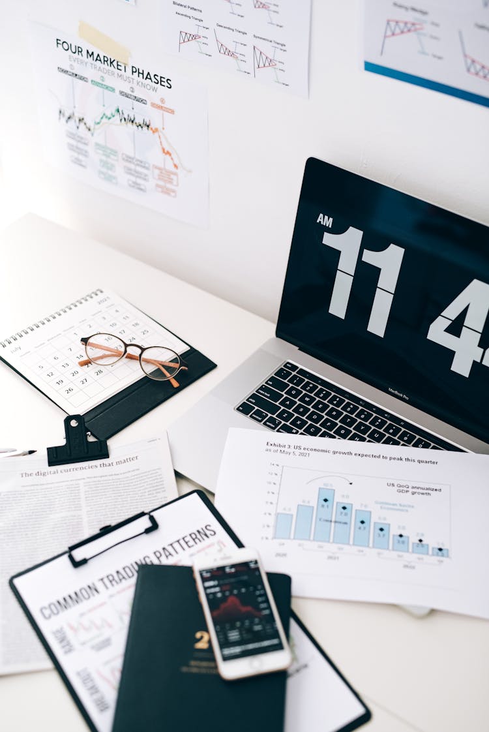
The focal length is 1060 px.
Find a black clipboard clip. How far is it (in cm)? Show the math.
Pixel: (107, 540)
Opposite edges: (68, 558), (154, 517)
Size in the image = sqrt((154 - 68)^2 + (558 - 517)^2) = 95 px
Physical size ≈ 9.9 cm
Depth = focal length * physical size / size in the image = 1060 * 9.9 / 95 = 110.5 cm
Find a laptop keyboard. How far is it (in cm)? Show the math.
Pixel: (329, 411)
Opposite edges: (252, 391), (459, 449)
Size in the image = sqrt((459 - 252)^2 + (449 - 391)^2) = 215 px
Physical size ≈ 25.0 cm
Depth = focal length * physical size / size in the image = 1060 * 25.0 / 215 = 123.3 cm
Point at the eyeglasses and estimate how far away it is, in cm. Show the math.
Pixel: (147, 356)
Opposite edges: (81, 342), (186, 370)
Size in the image = sqrt((186 - 81)^2 + (370 - 342)^2) = 109 px
Physical size ≈ 13.5 cm
Depth = focal length * physical size / size in the image = 1060 * 13.5 / 109 = 131.3 cm
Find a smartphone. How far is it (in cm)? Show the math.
Pixel: (242, 616)
Opposite edges: (222, 557), (261, 672)
Size in the image = sqrt((261 - 222)^2 + (672 - 557)^2) = 121 px
Physical size ≈ 11.8 cm
Depth = focal length * physical size / size in the image = 1060 * 11.8 / 121 = 103.4 cm
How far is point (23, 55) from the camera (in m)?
1.422
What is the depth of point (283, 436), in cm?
120.4
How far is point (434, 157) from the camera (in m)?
1.151
